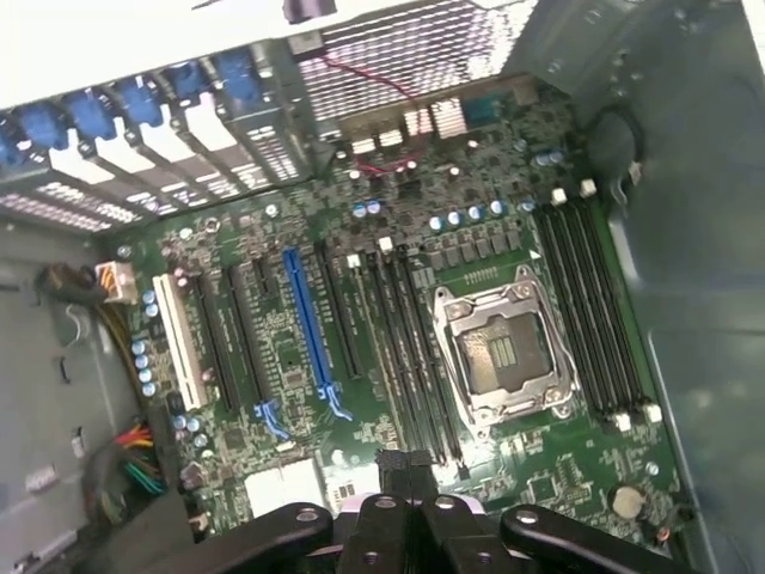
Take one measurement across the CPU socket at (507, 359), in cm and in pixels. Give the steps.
Real size ≈ 8.2 cm
Opposite edges: (487, 291), (524, 414)
Size in the image = √((524 - 487)² + (414 - 291)²) = 128 px
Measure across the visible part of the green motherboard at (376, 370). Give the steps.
Real size ≈ 30.2 cm
Opposite edges: (177, 426), (627, 301)
Size in the image = √((627 - 177)² + (426 - 301)²) = 467 px
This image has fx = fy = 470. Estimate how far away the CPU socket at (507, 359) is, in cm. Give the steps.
Depth = focal length · real size / size in the image = 470 · 8.2 / 128 = 30.1 cm
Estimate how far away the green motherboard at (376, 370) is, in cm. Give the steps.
Depth = focal length · real size / size in the image = 470 · 30.2 / 467 = 30.4 cm
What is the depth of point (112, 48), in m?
0.16
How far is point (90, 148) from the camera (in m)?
0.20
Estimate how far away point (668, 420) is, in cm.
30.3
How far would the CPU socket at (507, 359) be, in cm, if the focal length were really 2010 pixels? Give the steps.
Depth = focal length · real size / size in the image = 2010 · 8.2 / 128 = 128.8 cm
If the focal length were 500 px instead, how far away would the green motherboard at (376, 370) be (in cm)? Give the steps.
Depth = focal length · real size / size in the image = 500 · 30.2 / 467 = 32.3 cm
